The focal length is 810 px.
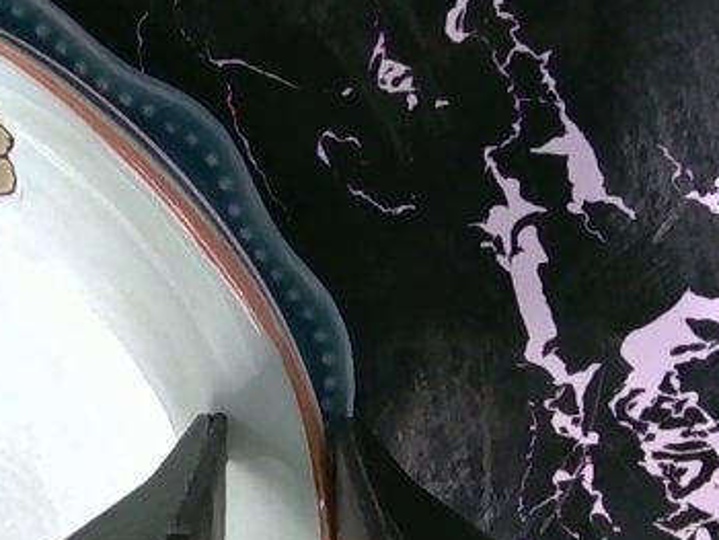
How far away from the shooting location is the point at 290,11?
151mm

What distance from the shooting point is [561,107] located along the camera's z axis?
150mm

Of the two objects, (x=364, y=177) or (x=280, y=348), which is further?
(x=364, y=177)

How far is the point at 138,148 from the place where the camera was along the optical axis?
133mm

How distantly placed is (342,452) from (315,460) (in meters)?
0.016

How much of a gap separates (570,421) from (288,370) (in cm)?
6.7

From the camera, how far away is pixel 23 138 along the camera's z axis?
5.30 inches

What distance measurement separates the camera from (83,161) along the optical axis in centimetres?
13.4

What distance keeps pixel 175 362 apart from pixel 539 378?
7.4 cm

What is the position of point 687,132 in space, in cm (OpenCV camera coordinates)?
(5.7, -2.4, 14.9)

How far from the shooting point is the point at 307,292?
0.477 feet

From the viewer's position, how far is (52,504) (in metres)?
0.166

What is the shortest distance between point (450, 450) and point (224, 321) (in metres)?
0.065

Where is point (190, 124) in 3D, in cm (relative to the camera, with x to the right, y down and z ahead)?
(-2.9, -2.5, 13.9)

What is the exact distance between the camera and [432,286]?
16.5cm

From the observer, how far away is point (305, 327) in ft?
0.474

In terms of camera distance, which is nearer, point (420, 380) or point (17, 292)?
point (17, 292)

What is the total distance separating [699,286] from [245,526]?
0.097 meters

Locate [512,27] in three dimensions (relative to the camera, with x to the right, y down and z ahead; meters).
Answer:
(0.026, -0.042, 0.147)

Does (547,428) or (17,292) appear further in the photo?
(547,428)
